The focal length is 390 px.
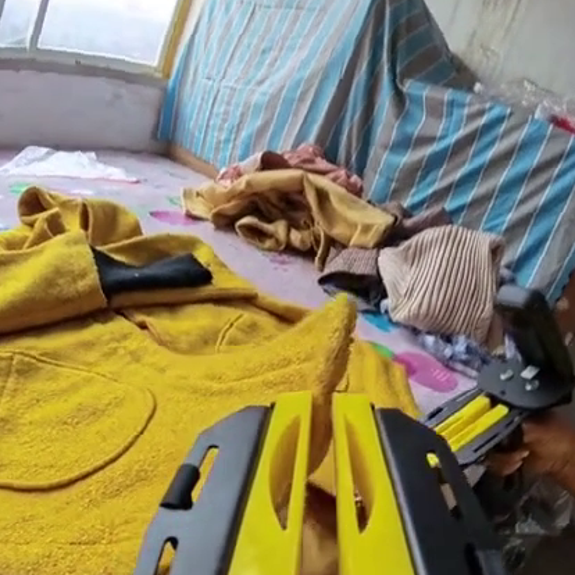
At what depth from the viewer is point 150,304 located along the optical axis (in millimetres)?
610

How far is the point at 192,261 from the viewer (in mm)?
718

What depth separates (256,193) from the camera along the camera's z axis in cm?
124.6

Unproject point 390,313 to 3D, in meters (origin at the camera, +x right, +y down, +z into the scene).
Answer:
(0.233, 0.052, 0.872)

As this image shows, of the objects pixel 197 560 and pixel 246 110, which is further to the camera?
pixel 246 110

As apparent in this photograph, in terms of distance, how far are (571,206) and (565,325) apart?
0.375m

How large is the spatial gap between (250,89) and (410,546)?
6.542 feet

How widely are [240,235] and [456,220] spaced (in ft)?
2.358

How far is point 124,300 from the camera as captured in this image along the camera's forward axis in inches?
22.51

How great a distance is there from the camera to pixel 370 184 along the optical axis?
149.9cm

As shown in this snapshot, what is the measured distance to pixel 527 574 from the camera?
3.711ft

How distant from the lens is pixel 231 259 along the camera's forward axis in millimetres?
989

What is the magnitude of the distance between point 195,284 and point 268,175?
2.043 feet

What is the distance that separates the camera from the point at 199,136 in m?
2.101

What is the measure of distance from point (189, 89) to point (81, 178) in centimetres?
105.5

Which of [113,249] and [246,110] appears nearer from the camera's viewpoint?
[113,249]

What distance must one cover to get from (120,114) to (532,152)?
2137 millimetres

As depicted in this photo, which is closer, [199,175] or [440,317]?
[440,317]

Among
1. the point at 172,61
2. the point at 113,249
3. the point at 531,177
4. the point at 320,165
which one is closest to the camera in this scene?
the point at 113,249

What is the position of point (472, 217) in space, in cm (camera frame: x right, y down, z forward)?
(61.5, -26.4, 125.6)

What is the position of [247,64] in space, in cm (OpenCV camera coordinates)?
(-19.7, -110.2, 181.7)

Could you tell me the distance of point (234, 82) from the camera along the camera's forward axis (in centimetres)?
187.3

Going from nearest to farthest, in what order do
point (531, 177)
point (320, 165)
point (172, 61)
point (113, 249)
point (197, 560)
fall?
point (197, 560)
point (113, 249)
point (531, 177)
point (320, 165)
point (172, 61)
